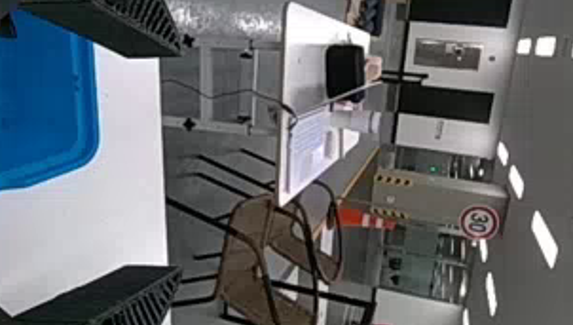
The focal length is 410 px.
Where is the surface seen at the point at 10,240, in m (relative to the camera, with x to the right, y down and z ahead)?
(-0.255, 0.072, 0.407)

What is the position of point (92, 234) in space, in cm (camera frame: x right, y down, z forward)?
(-22.4, 8.4, 50.1)

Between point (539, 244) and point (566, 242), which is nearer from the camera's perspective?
point (566, 242)

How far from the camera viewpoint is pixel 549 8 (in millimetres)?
6427

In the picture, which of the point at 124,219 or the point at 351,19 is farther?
the point at 351,19

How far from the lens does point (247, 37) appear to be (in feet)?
8.142

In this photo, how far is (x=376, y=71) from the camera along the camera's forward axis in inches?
81.23

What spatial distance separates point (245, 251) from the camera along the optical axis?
1.813 metres

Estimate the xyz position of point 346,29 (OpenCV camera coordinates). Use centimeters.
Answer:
(25.8, -56.8, 173.2)

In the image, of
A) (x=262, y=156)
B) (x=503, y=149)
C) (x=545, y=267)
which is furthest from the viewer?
(x=503, y=149)

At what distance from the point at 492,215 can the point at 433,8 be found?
6.278 m

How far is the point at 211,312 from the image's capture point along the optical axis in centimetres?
252.5

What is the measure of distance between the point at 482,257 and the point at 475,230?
15.841 ft

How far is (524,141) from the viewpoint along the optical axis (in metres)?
6.956

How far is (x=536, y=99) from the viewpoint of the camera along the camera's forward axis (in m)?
6.573

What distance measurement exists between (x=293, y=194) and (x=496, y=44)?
9.444 meters

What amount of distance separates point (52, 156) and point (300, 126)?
972 mm

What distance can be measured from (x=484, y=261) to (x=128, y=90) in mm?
9498

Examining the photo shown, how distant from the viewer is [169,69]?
72.43 inches

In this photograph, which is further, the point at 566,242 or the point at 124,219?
the point at 566,242

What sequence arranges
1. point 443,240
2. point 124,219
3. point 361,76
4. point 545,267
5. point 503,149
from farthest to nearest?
point 443,240
point 503,149
point 545,267
point 361,76
point 124,219

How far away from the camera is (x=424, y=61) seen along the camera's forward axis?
971.4 centimetres

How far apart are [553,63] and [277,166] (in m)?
6.322
